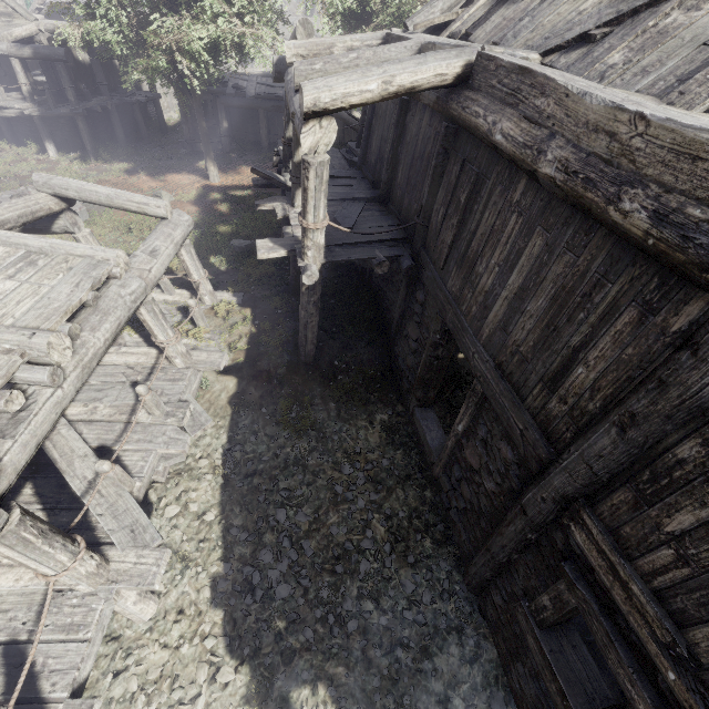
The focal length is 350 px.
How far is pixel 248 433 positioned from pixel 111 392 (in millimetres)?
2851

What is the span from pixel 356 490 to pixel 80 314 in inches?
225

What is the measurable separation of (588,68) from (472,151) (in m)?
1.53

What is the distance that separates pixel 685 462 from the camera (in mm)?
2609

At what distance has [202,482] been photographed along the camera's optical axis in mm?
7082

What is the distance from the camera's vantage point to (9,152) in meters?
20.0

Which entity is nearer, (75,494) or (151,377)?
(75,494)

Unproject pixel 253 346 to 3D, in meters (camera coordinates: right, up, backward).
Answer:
(-2.50, 0.20, -8.73)

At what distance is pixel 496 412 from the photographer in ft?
15.4

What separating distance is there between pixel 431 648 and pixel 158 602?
15.0ft

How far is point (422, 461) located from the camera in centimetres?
786

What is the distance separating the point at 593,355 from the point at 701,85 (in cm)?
278

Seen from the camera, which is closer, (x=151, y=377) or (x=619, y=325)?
(x=619, y=325)

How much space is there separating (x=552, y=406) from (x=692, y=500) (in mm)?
1399

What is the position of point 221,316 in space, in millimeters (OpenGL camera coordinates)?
(-3451, 988, -9164)

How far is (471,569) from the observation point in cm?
544

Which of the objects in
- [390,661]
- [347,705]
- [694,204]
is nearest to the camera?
[694,204]

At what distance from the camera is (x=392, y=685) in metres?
5.48

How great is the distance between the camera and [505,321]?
14.9 feet

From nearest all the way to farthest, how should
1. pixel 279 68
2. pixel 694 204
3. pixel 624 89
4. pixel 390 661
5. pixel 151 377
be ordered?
pixel 694 204
pixel 624 89
pixel 390 661
pixel 151 377
pixel 279 68

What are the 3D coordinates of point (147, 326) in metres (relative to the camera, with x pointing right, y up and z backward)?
(-4.05, 0.55, -6.94)

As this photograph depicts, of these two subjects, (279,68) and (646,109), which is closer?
(646,109)

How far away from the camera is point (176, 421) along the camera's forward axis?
6.73 meters
